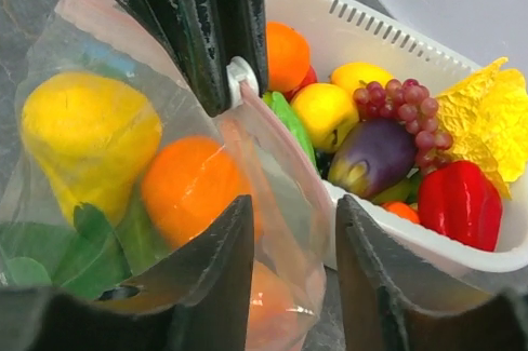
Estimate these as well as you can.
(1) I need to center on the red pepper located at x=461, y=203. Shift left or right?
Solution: right
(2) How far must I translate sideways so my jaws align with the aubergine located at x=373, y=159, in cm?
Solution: right by 7.0 cm
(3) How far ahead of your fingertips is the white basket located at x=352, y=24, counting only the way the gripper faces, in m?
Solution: 0.382 m
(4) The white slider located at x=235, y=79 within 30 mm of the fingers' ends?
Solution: nope
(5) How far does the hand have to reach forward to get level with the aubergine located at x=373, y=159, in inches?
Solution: 7.3 in
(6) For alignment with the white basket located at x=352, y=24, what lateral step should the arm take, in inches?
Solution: right by 2.5 in
